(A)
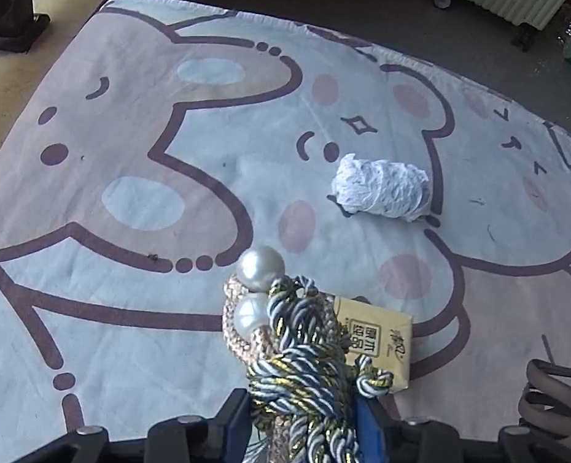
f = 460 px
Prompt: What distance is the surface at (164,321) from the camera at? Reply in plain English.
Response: That's 292mm.

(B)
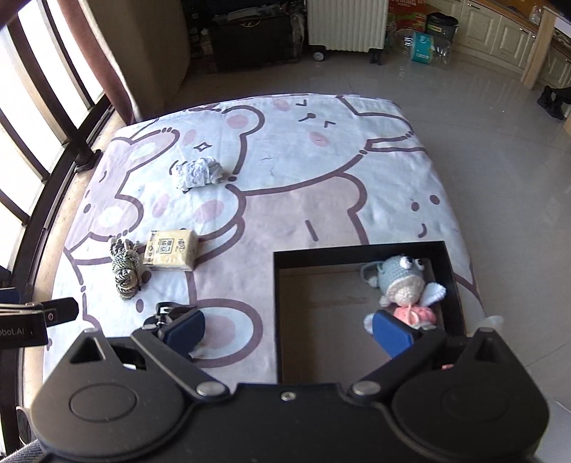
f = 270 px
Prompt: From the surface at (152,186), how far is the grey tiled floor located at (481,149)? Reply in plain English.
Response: My estimate is 965mm.

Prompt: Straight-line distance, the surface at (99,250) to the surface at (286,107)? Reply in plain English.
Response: About 460mm.

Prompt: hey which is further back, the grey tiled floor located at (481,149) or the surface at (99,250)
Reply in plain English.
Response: The farther one is the grey tiled floor located at (481,149).

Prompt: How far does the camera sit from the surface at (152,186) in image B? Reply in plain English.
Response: Estimated at 432mm.

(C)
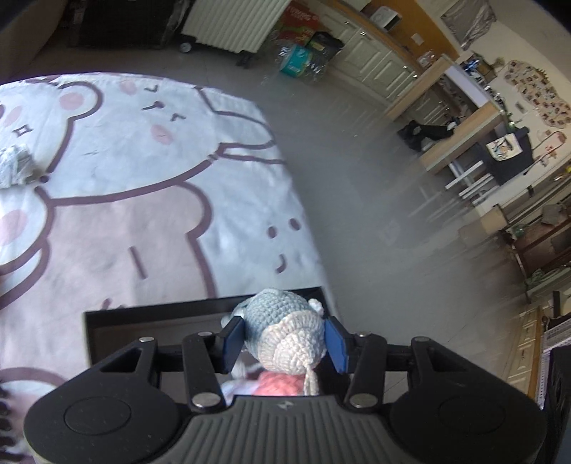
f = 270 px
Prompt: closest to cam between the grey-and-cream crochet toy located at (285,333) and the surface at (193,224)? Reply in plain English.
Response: Looks like the grey-and-cream crochet toy located at (285,333).

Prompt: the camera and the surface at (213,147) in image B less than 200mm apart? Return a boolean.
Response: false

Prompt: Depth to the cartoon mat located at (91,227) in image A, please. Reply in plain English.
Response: About 316mm from the camera.

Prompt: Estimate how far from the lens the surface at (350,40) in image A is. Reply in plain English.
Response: About 511mm from the camera.

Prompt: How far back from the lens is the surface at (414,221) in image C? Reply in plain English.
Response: That's 1037mm.

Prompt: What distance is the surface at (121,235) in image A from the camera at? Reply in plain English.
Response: Around 318mm.

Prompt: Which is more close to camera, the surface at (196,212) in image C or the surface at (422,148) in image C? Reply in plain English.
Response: Should be the surface at (196,212) in image C.

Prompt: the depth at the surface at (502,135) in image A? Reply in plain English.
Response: It's about 511mm away.

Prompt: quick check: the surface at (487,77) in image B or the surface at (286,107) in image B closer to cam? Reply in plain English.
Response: The surface at (286,107) in image B is closer to the camera.

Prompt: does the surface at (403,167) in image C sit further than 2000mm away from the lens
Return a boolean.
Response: false

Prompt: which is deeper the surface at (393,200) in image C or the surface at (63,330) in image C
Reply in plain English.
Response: I think the surface at (393,200) in image C.

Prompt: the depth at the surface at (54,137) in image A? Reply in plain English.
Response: That's 351mm.

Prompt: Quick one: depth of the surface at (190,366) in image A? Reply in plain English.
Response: Its depth is about 280mm.

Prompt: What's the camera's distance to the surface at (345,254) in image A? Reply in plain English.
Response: Close to 352mm.

